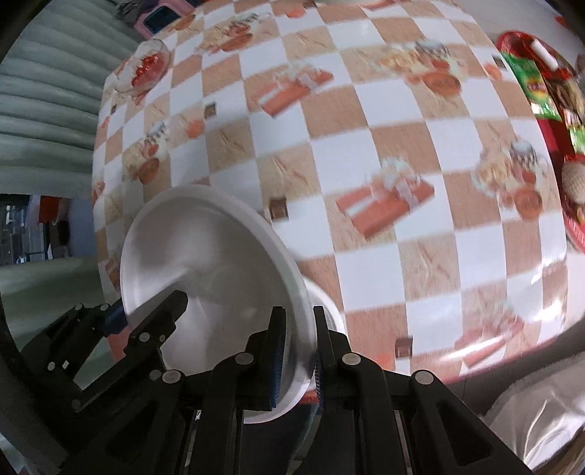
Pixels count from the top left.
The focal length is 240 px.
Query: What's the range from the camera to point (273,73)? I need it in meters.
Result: 0.25 meters
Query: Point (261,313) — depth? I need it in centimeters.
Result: 13 centimeters
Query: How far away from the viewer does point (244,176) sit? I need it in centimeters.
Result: 26 centimeters
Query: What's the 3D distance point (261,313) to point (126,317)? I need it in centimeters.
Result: 10 centimeters
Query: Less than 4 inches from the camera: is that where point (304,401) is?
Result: nope
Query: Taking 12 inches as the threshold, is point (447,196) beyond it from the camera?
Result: nope
